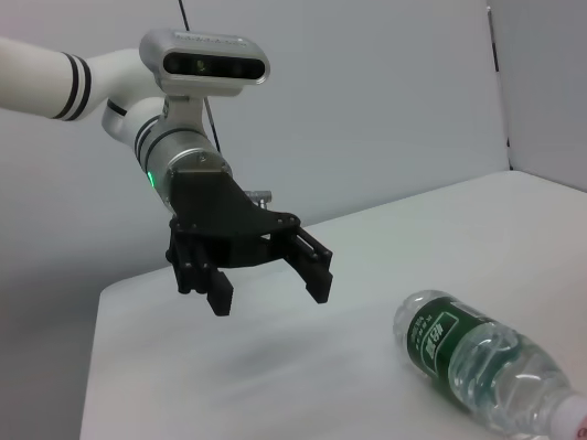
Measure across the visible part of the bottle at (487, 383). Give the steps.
Physical size ≈ 6.1 cm
Edges: (467, 409), (526, 337)
Apparent size = √((526 - 467)² + (409 - 337)²) = 93 px
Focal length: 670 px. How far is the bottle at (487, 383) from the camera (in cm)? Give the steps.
Depth = focal length · physical size / apparent size = 670 · 6.1 / 93 = 43.9 cm
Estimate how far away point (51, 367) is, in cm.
91.6
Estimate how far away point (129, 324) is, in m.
0.74
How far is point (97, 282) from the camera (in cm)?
90.4
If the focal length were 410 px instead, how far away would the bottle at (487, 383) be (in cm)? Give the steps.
Depth = focal length · physical size / apparent size = 410 · 6.1 / 93 = 26.9 cm
